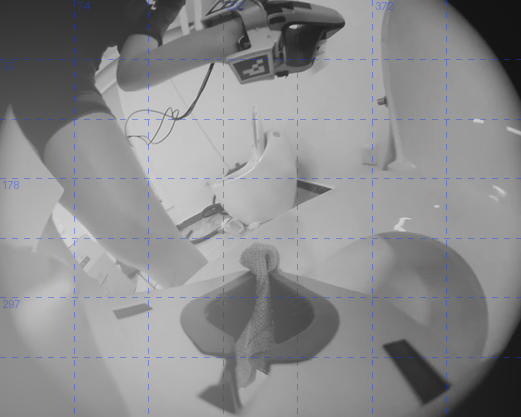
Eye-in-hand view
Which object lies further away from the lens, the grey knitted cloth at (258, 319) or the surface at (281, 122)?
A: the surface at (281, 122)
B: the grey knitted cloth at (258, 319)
A
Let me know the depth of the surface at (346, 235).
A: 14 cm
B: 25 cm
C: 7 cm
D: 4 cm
A
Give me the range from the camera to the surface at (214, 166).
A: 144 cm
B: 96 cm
A
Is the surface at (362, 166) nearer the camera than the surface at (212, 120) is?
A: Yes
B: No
A
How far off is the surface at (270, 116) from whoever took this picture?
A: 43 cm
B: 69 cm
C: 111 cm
C
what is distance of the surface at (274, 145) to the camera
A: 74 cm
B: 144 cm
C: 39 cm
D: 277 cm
A
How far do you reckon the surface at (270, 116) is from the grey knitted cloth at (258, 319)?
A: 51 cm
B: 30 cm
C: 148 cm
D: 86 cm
C
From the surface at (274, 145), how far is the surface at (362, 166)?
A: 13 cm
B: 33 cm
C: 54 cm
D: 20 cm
C
